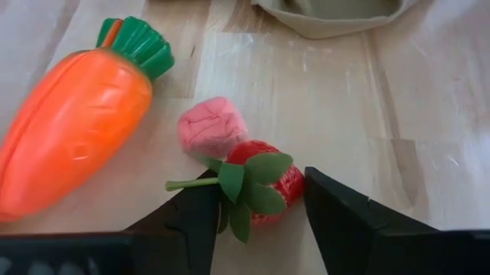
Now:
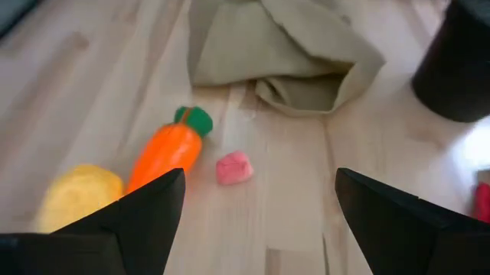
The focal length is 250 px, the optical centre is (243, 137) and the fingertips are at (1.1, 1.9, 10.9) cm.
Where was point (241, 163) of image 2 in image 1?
[224, 118]
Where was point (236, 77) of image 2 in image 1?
out of view
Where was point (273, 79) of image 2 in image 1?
out of view
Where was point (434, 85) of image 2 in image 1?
out of view
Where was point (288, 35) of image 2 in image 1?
out of view
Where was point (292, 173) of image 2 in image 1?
[320, 135]
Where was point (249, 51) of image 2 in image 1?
out of view
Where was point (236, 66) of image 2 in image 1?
out of view
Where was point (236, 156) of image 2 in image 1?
[214, 107]
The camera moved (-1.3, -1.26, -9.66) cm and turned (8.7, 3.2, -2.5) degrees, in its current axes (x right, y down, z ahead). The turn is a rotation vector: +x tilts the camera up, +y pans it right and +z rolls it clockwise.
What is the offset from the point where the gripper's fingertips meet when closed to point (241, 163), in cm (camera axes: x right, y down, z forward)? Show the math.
Match in image 1: (224, 118)
Lens distortion: small
Without the rotation = (224, 118) rotated by (-8.7, -3.2, 2.5) degrees = (210, 155)
Parallax in x = 210 - 241 = -31 px
Pixels from centre = 210 - 243 = -33 px
Depth = (focal length × move right - pixels from centre × move ahead) / parallax = (250 × (-1.3) - (-33) × (-9.66)) / (-31) = (-325 - 318.78) / (-31) = -643.78 / (-31) = 20.8 cm
Right of the camera = (x - centre x) × depth / focal length = (241 - 243) × 20.8 / 250 = -0.2 cm
Down from the camera = (y - centre y) × depth / focal length = (163 - 137) × 20.8 / 250 = 2.2 cm
From the fingertips = (right, down, depth) - fingertips = (-0.2, 2.2, 20.8) - (1.1, 1.9, 10.9) = (-1.3, 0.3, 9.9) cm
Between the fingers? no
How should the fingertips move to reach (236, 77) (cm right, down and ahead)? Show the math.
Match in image 1: out of view, so can't triangulate
Estimated depth ≈ 25.5 cm
Right of the camera = (x - centre x) × depth / focal length = (236 - 243) × 25.5 / 250 = -0.7 cm
Down from the camera = (y - centre y) × depth / focal length = (77 - 137) × 25.5 / 250 = -6.1 cm
From the fingertips = (right, down, depth) - fingertips = (-0.7, -6.1, 25.5) - (1.1, 1.9, 10.9) = (-1.8, -8.0, 14.6) cm
Between the fingers? no
